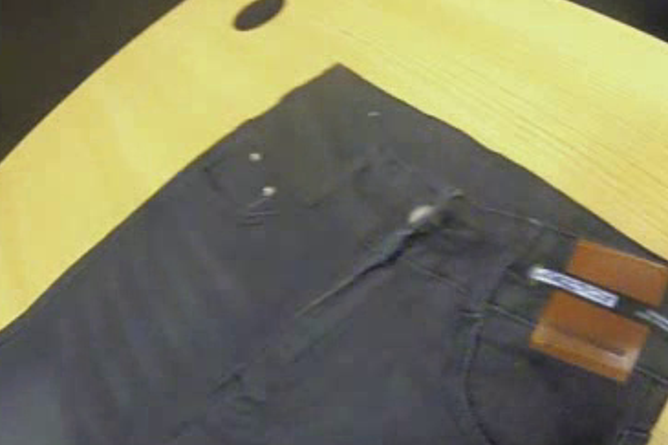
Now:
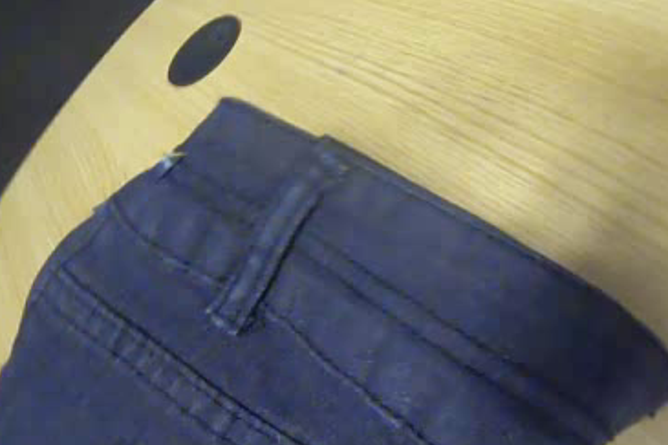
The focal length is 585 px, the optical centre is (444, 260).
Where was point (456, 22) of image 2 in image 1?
[400, 18]
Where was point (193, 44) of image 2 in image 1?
[251, 8]
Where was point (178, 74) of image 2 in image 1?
[240, 24]
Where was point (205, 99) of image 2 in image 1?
[253, 40]
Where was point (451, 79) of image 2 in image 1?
[388, 44]
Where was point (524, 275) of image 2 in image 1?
[393, 116]
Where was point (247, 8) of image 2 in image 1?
out of view
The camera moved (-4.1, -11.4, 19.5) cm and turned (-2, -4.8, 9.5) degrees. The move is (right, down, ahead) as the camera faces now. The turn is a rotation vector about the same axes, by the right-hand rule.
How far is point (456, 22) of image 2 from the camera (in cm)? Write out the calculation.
In image 1: (400, 18)
Lens distortion: too large to triangulate
Depth ≈ 22.6 cm
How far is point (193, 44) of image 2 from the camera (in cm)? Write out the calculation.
In image 1: (251, 8)
Lens distortion: too large to triangulate
Depth ≈ 30.9 cm
